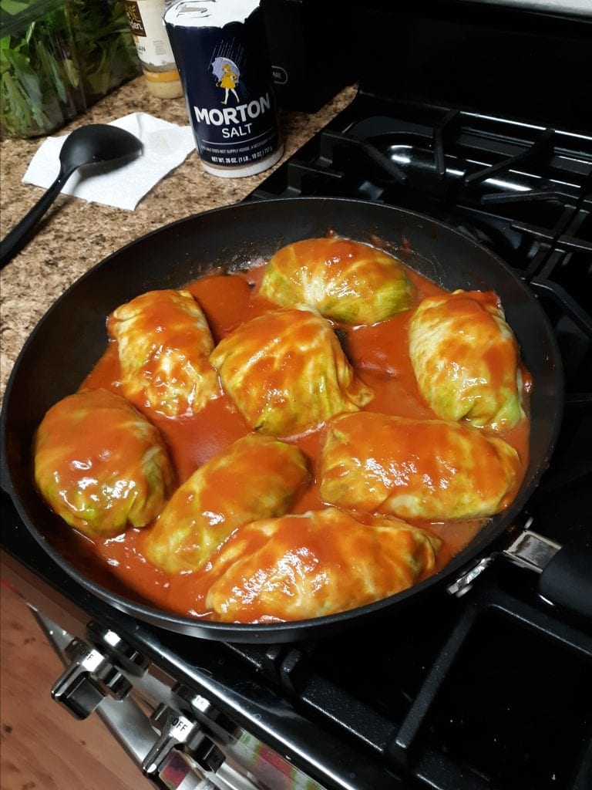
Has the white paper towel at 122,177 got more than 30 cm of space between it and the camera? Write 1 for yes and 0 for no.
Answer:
1
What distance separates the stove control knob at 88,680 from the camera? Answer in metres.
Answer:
0.600 m.
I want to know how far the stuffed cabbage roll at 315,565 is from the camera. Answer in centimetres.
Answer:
Around 51.3 cm.
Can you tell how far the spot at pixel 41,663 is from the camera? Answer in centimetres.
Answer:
I'd estimate 94.1 cm.
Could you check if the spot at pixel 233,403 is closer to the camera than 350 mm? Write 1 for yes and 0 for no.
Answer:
0
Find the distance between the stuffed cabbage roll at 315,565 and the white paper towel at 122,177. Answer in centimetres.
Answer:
Just about 43.0 cm.
